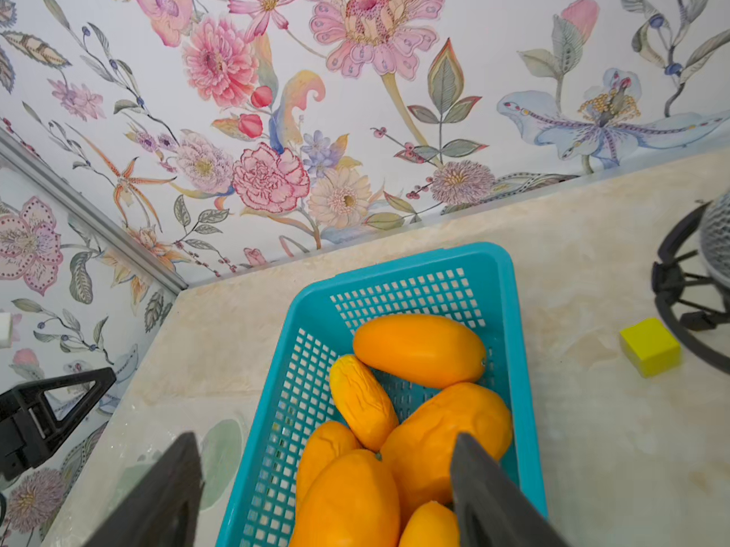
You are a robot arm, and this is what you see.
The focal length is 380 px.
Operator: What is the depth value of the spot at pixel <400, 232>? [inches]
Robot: 25.9
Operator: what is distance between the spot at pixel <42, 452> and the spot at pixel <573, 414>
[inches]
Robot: 18.3
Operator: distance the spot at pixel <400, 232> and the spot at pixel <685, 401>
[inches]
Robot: 16.2
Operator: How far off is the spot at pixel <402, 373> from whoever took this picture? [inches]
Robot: 16.2
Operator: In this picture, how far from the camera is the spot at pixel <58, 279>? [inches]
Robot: 28.3
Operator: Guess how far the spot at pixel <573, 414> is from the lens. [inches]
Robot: 14.3
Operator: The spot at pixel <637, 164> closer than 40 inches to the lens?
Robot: Yes
